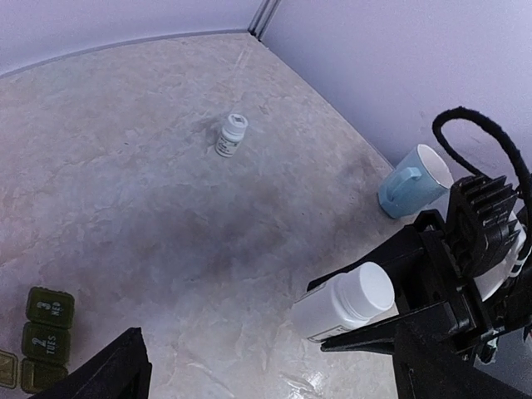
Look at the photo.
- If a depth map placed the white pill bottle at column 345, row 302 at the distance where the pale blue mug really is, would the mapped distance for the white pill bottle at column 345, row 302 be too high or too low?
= too high
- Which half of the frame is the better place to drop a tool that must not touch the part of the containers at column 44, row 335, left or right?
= right
